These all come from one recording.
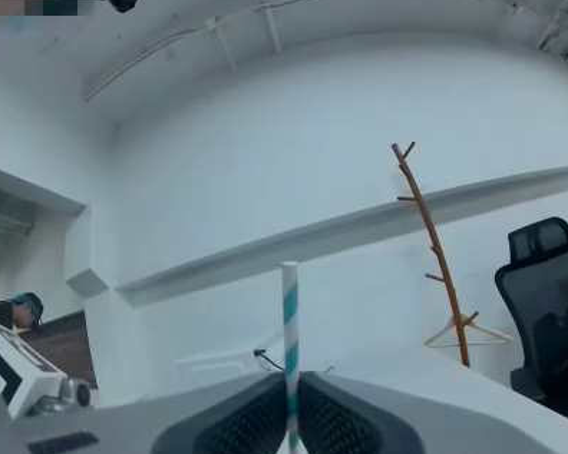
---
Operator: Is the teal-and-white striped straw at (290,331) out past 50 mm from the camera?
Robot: Yes
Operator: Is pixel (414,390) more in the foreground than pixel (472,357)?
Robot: Yes
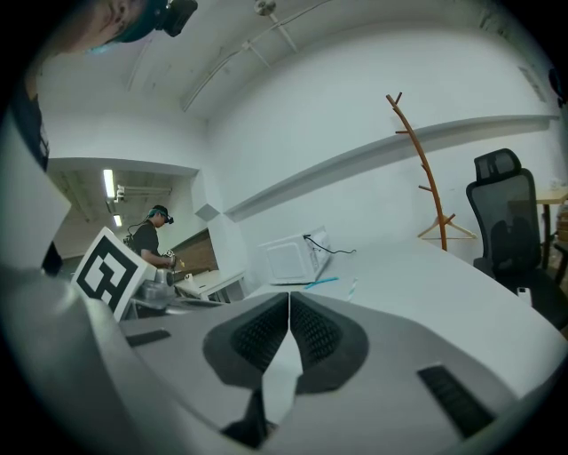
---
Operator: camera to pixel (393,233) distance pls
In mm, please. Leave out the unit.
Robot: 876
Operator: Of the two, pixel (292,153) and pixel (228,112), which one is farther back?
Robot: pixel (228,112)
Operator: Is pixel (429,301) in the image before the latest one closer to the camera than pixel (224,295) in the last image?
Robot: Yes
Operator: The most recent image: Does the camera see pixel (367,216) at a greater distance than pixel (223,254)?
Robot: No
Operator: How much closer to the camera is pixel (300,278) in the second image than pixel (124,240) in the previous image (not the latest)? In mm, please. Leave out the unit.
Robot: 704
